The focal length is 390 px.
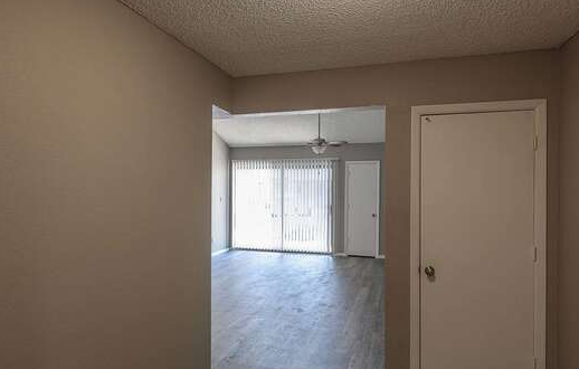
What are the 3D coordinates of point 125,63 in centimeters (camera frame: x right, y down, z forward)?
(-84, -62, 196)

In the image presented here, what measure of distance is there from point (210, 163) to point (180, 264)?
82cm

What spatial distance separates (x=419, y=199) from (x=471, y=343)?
1050 millimetres

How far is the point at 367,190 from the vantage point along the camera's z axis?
8130mm

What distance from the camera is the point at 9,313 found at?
1.37 metres

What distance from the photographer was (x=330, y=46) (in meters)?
2.53

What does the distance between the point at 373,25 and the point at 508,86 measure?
44.2 inches

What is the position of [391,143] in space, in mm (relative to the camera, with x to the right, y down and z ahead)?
(741, -296, 2881)

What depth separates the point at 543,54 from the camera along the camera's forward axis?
8.64 feet

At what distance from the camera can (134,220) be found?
2.03 meters

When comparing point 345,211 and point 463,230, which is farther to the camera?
point 345,211

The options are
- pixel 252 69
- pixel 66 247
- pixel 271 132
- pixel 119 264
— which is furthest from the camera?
pixel 271 132

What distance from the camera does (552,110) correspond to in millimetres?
2629

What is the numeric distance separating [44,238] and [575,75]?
2922mm

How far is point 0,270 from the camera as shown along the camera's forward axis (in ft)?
4.37

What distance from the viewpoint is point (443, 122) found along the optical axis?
2.80 m

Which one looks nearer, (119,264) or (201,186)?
(119,264)

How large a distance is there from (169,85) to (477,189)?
84.9 inches

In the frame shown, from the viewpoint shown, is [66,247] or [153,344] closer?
[66,247]

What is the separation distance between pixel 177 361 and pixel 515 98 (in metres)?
2.80

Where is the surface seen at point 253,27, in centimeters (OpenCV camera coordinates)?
(-21, -90, 223)

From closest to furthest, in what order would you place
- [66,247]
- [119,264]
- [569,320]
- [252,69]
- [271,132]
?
1. [66,247]
2. [119,264]
3. [569,320]
4. [252,69]
5. [271,132]

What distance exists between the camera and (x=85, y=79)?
5.60 ft
